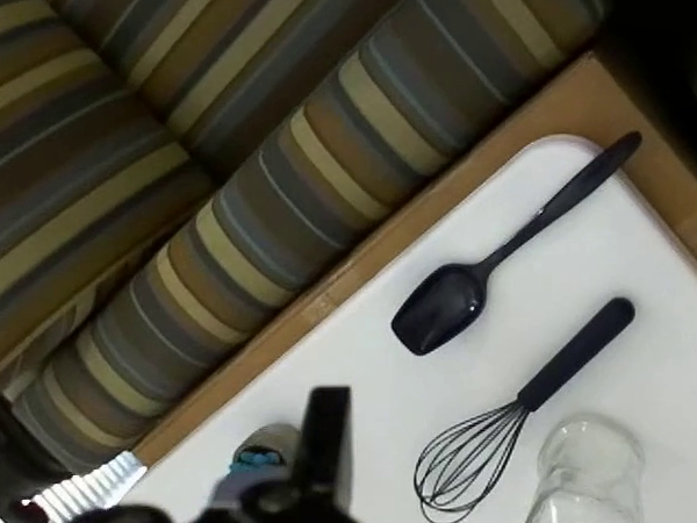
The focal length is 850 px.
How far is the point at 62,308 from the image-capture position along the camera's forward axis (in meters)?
0.91

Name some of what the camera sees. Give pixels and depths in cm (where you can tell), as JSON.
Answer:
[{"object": "glass jar", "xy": [584, 489]}, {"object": "plant pot", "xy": [270, 442], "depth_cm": 79.8}, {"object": "whisk", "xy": [576, 355], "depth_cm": 68.6}, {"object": "spoon", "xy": [439, 307], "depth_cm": 70.4}]

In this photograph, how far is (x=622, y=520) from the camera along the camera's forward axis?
1.923 feet

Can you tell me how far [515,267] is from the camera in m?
0.70

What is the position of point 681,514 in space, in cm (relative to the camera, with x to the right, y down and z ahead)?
(29.4, 22.4, 71.7)

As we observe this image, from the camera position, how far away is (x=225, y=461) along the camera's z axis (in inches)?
34.22

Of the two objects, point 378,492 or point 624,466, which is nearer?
point 624,466

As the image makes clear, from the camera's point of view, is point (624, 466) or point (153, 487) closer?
point (624, 466)

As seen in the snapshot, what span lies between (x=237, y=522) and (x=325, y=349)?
2.218 ft

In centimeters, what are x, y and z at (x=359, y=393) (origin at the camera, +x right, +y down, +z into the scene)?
(1.1, 12.1, 77.8)

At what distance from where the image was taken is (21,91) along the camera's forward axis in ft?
3.17

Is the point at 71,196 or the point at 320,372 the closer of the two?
the point at 320,372

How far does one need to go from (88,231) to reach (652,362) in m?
0.59

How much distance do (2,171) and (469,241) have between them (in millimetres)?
505

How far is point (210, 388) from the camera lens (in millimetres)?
905

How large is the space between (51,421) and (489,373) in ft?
1.72

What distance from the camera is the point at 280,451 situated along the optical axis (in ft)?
2.57

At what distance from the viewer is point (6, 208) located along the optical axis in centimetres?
90.8
